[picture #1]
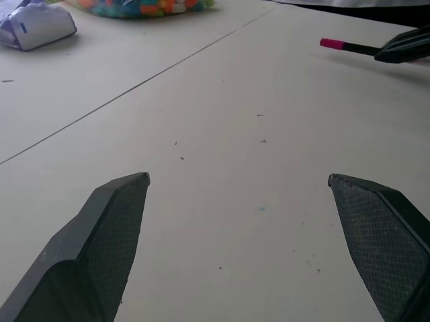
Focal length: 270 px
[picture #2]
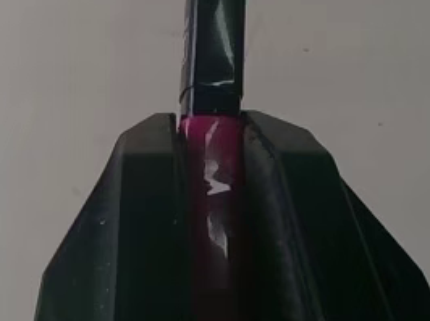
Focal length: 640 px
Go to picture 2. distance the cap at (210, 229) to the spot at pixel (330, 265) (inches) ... 1
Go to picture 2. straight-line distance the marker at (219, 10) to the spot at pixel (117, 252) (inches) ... 2
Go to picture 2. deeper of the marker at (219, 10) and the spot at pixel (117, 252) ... marker at (219, 10)
